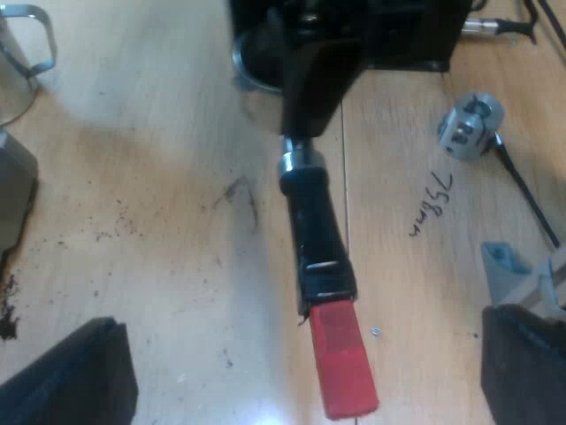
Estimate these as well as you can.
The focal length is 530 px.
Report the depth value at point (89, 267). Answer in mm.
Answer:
381
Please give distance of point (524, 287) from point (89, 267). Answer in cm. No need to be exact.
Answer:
29
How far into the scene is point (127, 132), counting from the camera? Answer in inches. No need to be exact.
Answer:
17
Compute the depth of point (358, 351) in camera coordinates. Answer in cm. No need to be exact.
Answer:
22
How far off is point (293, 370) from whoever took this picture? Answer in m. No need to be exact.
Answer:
0.35
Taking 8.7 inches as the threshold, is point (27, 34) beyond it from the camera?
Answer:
yep
